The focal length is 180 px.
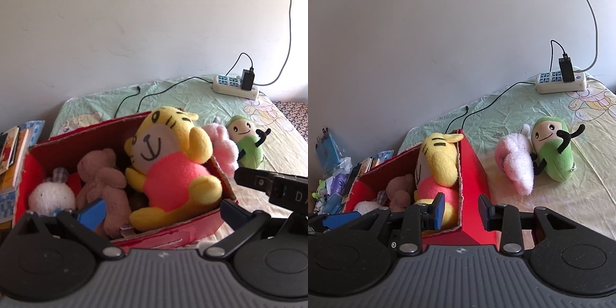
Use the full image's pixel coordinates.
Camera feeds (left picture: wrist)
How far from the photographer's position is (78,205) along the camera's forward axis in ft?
0.82

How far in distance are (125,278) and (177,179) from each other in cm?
16.6

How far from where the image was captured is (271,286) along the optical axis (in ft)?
0.11

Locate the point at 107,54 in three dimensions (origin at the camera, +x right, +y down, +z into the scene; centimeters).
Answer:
(-16.4, -34.0, 52.4)

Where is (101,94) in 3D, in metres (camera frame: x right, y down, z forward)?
(-0.192, -0.216, 0.603)

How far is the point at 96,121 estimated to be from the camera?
19.57 inches

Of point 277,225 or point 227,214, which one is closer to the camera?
point 277,225

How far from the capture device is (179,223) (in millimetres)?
169

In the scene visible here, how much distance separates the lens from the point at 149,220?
201 millimetres

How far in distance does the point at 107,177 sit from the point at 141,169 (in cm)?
5.0

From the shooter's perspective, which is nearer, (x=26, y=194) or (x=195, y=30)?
(x=26, y=194)

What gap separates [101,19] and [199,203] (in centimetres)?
58.5

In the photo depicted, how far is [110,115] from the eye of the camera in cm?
51.3

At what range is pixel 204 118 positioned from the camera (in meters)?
0.47

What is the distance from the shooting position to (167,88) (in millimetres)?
593

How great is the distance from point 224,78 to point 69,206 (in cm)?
62.4

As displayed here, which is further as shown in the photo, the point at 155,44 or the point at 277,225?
the point at 155,44
